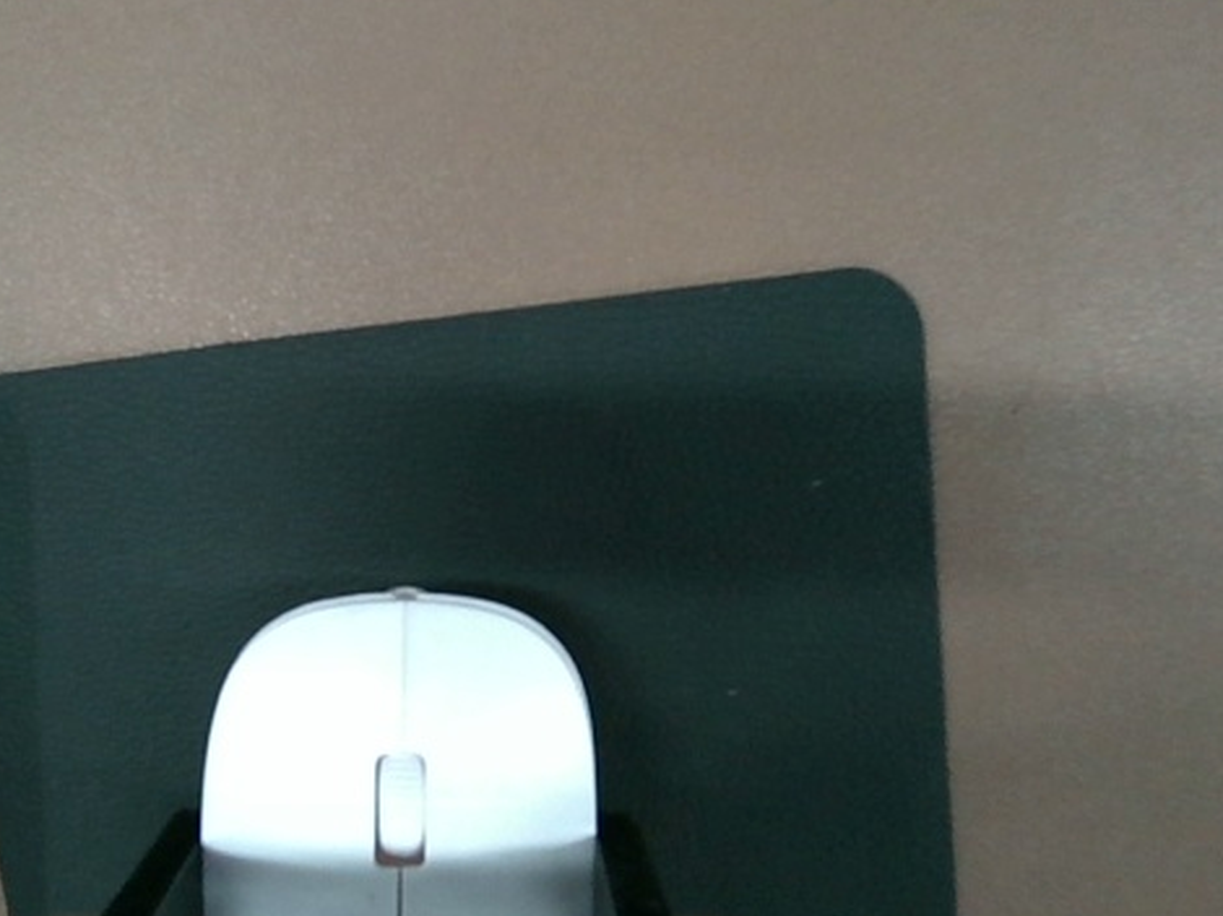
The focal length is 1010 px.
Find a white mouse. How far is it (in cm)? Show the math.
Pixel: (396, 766)
Edge pixels: (204, 861), (594, 861)
Apparent size = 594 - 204 = 390 px
Physical size ≈ 5.6 cm
Distance = focal length · physical size / apparent size = 1010 · 5.6 / 390 = 14.5 cm
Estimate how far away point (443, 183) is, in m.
0.16
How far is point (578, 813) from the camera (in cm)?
14.6
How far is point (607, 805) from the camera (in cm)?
16.9
